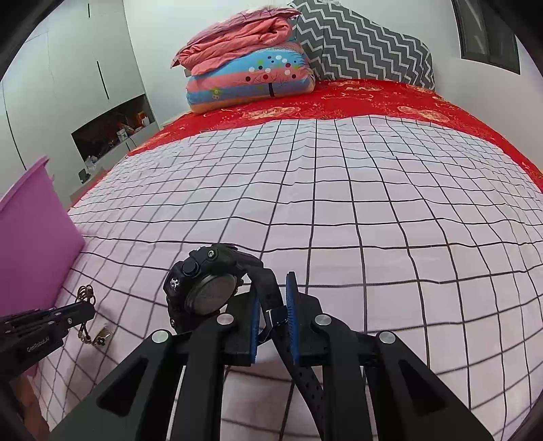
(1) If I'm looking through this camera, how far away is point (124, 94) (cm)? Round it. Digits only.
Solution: 134
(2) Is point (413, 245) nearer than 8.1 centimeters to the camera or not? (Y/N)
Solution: N
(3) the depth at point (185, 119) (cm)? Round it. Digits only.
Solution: 98
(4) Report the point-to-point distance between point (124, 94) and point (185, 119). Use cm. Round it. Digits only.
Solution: 129
